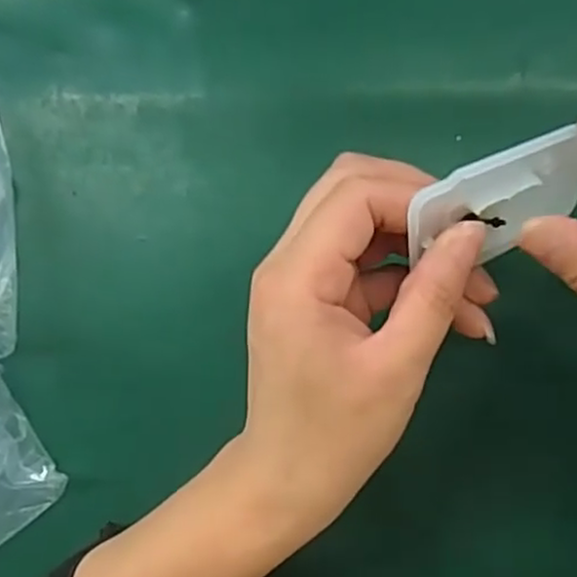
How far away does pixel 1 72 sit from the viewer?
327 millimetres

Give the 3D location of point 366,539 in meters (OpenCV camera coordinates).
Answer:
(0.037, 0.116, 0.304)

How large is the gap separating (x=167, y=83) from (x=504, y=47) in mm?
145

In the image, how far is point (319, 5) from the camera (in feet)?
1.053

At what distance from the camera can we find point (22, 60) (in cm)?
32.7

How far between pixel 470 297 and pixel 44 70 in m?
0.206

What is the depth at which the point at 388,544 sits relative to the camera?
30.4 cm

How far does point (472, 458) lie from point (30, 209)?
0.225m

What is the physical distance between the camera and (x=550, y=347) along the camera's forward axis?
30.2cm

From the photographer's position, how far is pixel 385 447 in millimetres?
219

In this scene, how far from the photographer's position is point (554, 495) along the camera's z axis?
0.294 metres

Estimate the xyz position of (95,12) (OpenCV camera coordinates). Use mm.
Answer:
(-78, -114, 328)

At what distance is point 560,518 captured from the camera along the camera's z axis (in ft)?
0.953

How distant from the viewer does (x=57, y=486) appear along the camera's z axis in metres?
0.314

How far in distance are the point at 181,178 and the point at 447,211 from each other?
0.139 metres

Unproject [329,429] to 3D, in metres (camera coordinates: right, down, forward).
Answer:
(0.013, 0.044, 0.209)
